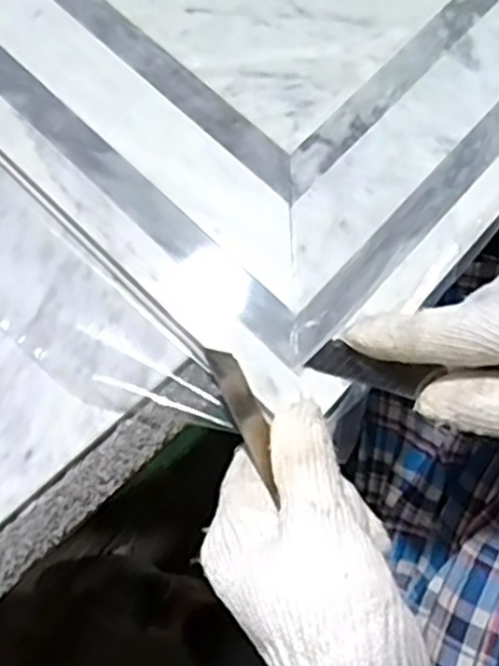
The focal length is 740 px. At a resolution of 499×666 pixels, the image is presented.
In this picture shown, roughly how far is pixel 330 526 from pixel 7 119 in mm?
259

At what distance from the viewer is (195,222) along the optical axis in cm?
37.3

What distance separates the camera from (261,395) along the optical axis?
353 millimetres

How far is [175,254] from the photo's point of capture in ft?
1.204

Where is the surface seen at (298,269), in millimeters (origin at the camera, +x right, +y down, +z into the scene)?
(24, -33, 364)

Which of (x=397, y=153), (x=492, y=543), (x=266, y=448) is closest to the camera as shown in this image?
(x=266, y=448)

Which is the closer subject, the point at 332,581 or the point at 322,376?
the point at 332,581

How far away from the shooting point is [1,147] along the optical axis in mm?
384

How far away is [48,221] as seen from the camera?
38.1 cm

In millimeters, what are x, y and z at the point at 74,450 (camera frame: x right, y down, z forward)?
(-81, 52, 363)

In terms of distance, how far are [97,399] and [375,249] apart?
0.152 m

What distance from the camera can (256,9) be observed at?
1.314ft

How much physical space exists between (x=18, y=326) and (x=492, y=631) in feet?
0.956

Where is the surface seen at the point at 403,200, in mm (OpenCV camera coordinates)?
(79, -69, 370)

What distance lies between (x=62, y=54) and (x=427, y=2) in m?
0.212

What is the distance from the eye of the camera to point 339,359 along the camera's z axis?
0.352 metres

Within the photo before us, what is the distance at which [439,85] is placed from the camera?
1.272 feet

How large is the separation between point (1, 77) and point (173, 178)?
113mm

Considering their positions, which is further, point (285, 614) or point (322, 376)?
point (322, 376)

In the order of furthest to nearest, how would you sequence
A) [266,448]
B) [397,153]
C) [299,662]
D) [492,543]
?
1. [492,543]
2. [397,153]
3. [266,448]
4. [299,662]

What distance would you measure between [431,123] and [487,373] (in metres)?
0.144

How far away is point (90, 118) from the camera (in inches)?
15.16

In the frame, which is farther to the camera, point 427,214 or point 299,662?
point 427,214
